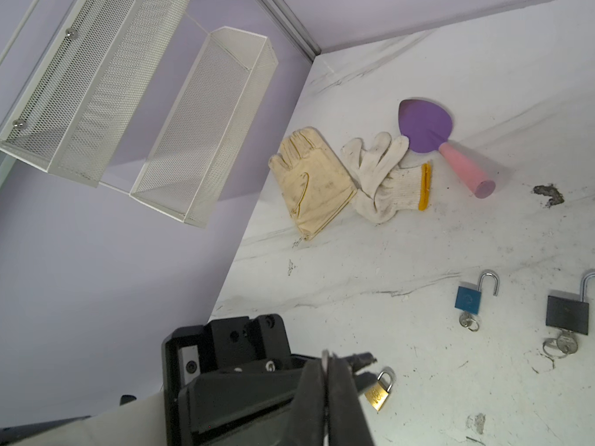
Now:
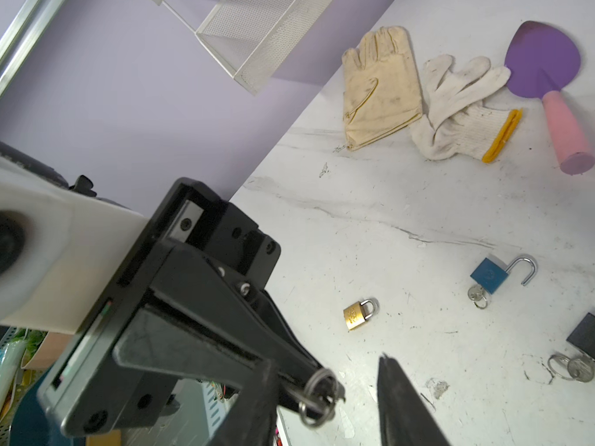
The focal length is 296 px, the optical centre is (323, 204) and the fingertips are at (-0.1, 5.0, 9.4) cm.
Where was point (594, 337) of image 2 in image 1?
[561, 313]
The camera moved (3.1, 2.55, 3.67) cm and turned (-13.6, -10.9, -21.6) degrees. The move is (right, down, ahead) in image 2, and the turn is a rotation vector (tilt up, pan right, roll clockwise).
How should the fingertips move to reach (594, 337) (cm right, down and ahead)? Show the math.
Match in image 1: (561, 313)
Lens distortion: small
With the camera's turn undone = (561, 313) rotated by (13.6, 10.9, 21.6) degrees = (586, 345)
Parallax in x = 586 - 594 = -8 px, too small to triangulate
Depth by eye ~ 23.2 cm
Right of the camera ~ 21.3 cm
Down from the camera ~ 9.8 cm
From the fingertips = (right, down, depth) - fingertips = (21.3, 9.8, 23.2) - (-0.1, 5.0, 9.4) = (21.4, 4.8, 13.8) cm
Between the fingers? no
